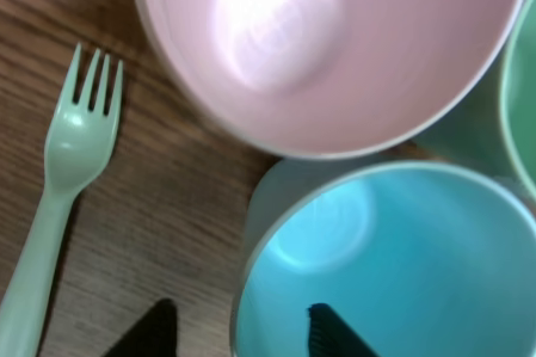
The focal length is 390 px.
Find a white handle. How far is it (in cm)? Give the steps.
Pixel: (10, 351)
Edge pixels: (7, 288), (47, 300)
Size in the image = sqrt((47 - 7)**2 + (300 - 288)**2) = 42 px
Real size ~ 1.7 cm
Distance from the camera = focal length * real size / size in the image = 390 * 1.7 / 42 = 15.8 cm
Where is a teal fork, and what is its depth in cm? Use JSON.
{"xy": [84, 129], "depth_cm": 15.1}
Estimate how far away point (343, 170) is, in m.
0.08
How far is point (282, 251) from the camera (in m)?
0.17
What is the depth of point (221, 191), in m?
0.17
